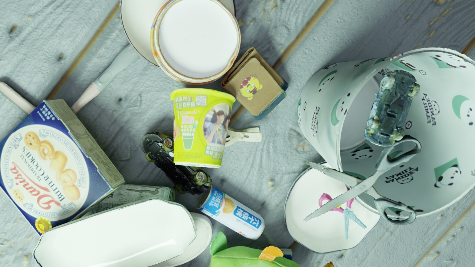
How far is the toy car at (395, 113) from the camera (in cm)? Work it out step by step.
Edge pixels: (405, 71), (379, 145)
Physical size ≈ 9.4 cm
Size in the image = sqrt((405 - 379)^2 + (145 - 71)^2) = 78 px
Focal length ≈ 340 px
Depth = focal length * physical size / size in the image = 340 * 9.4 / 78 = 41.0 cm
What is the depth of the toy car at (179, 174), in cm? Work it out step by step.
Edge pixels: (145, 133), (203, 193)
Physical size ≈ 15.5 cm
Size in the image = sqrt((203 - 145)^2 + (193 - 133)^2) = 83 px
Depth = focal length * physical size / size in the image = 340 * 15.5 / 83 = 63.5 cm
